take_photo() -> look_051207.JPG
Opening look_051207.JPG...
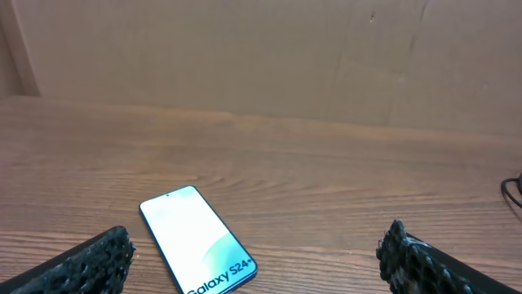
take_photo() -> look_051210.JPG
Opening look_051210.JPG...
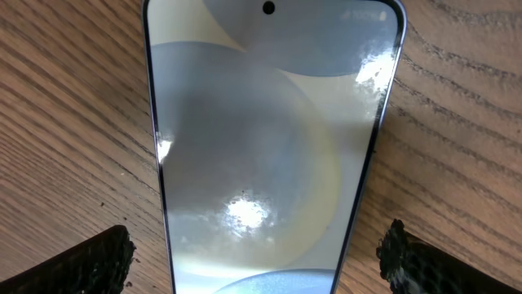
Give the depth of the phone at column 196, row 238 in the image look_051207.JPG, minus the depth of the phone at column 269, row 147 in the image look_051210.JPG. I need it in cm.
20.0 cm
